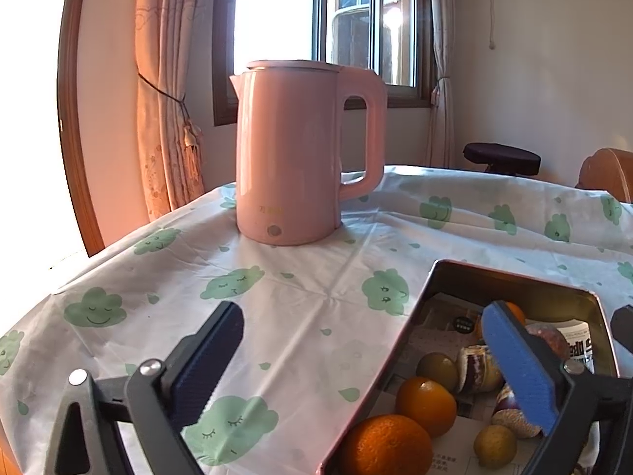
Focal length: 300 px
What's the pink kettle's width in inches?
Answer:
7 in
Along the viewing direction, how far away is the pink kettle in inches?
Answer:
12 in
please estimate depth for the small tan round fruit at <493, 446>
Answer in inches.
Answer:
4 in
